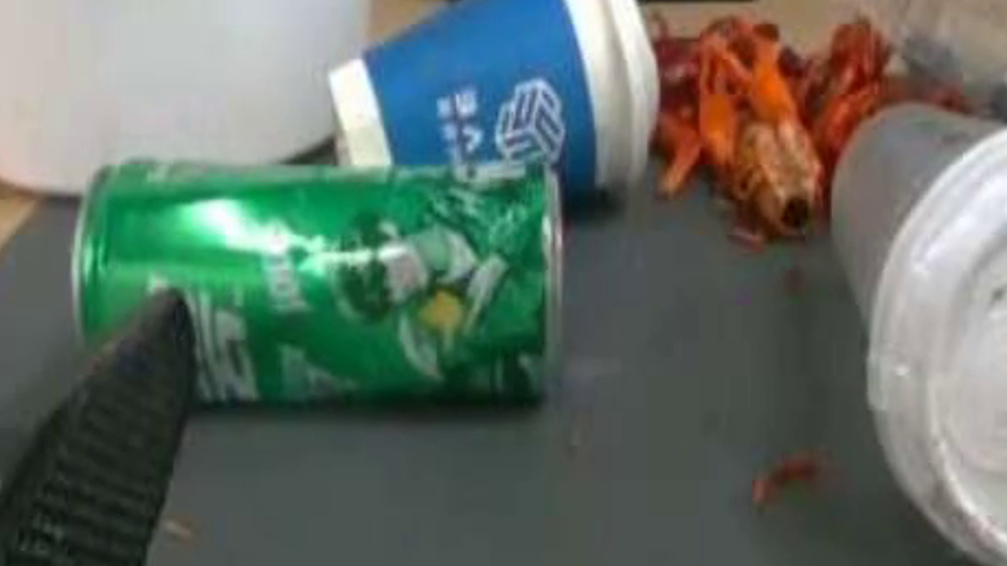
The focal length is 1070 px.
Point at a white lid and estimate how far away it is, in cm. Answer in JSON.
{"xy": [1005, 415], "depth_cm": 25.0}
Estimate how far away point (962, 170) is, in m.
0.254
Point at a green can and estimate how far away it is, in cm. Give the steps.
Pixel: (334, 284)
Opposite edges: (73, 281), (560, 287)
Size in pixels = √((560 − 73)² + (287 − 281)²) = 487 px
Physical size ≈ 14.2 cm
Distance = focal length × physical size ÷ size in pixels = 1070 × 14.2 ÷ 487 = 31.2 cm
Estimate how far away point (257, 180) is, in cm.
31.8
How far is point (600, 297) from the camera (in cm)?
39.2
